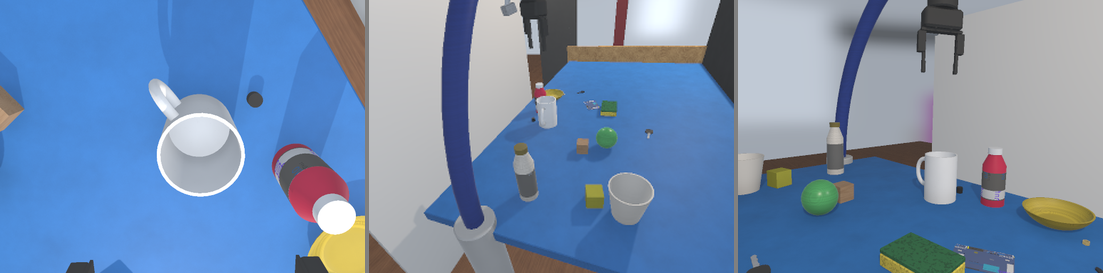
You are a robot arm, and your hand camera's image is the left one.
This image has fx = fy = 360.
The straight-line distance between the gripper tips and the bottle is 215 millimetres.
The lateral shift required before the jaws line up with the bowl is 183 millimetres to the right.
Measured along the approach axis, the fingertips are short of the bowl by 274 millimetres.
